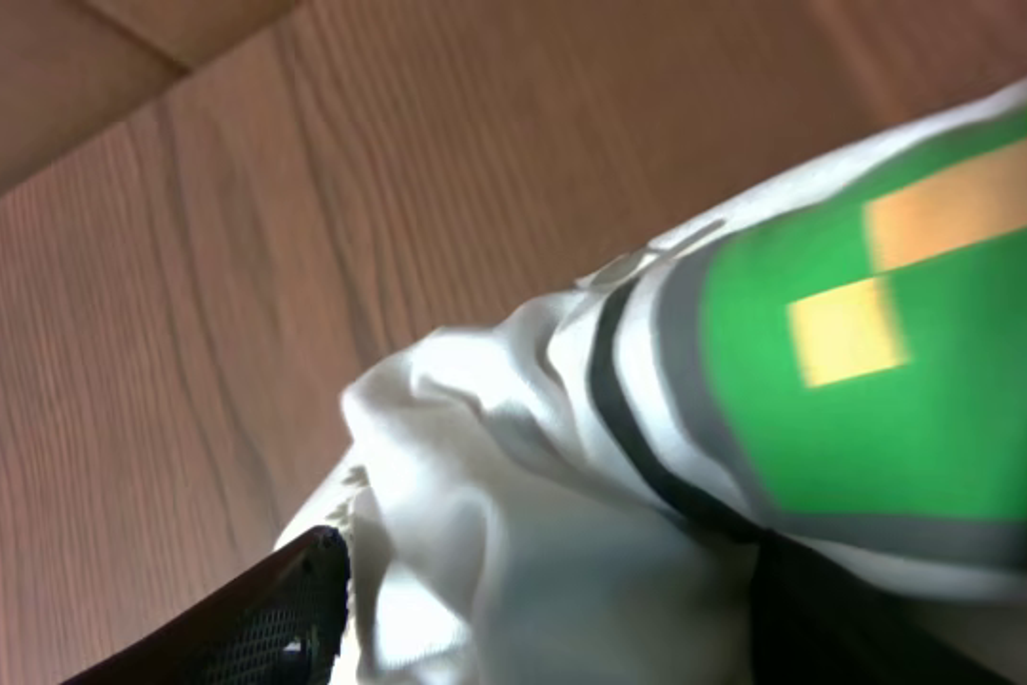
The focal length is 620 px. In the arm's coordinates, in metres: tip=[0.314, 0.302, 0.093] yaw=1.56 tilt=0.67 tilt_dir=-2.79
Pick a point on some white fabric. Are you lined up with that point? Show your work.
White fabric: at (535, 577)
Spot straight below the gripper: (537, 562)
Gap right in the image ≈ 0.002 m
Gap up in the image ≈ -0.001 m
Image right, in the arm's axes = (cos(yaw), sin(yaw)) = (cos(1.56), sin(1.56)) = (0.011, 1.000)
Image up, in the arm's axes = (-sin(yaw), cos(yaw)) = (-1.000, 0.011)
Move = gap right · image right + gap up · image up = 0.002 · (0.011, 1.000) + (-0.001) · (-1.000, 0.011) = (0.001, 0.002) m
New position = tip + move = (0.314, 0.302) + (0.001, 0.002) = (0.315, 0.304) m
Distance to move = √(0.001² + 0.002²) = 0.002 m
Lined up (within 0.02 m)? 0.002 < 0.02, so yes
